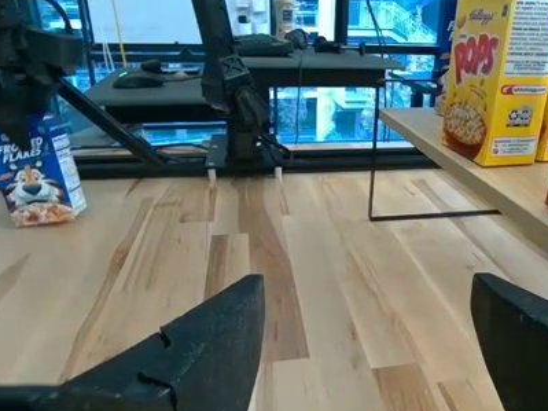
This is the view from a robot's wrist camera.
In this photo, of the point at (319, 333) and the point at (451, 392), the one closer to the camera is the point at (451, 392).
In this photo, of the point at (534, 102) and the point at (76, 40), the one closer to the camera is the point at (534, 102).
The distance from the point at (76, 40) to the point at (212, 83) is 21.4cm.
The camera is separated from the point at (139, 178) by 75.7cm.
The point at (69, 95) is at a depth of 70.2cm.
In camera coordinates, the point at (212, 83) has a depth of 70.6cm.
